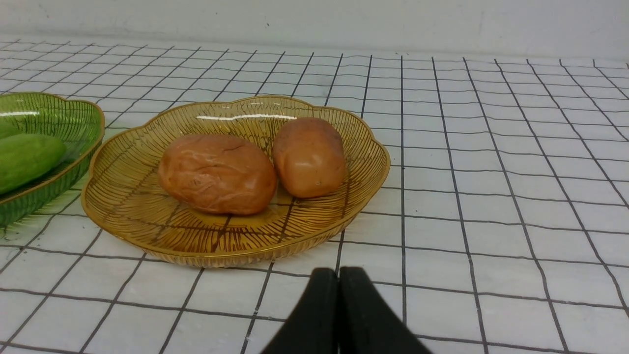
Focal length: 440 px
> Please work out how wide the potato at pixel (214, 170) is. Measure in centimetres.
6.3 centimetres
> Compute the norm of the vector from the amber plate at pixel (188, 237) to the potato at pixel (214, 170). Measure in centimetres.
6.0 centimetres
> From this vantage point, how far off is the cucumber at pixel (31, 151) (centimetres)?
39.5 centimetres
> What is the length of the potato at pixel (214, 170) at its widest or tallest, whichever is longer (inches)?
3.6 inches
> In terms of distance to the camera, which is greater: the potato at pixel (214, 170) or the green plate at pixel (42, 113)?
The green plate
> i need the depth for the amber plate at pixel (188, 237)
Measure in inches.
13.9 inches
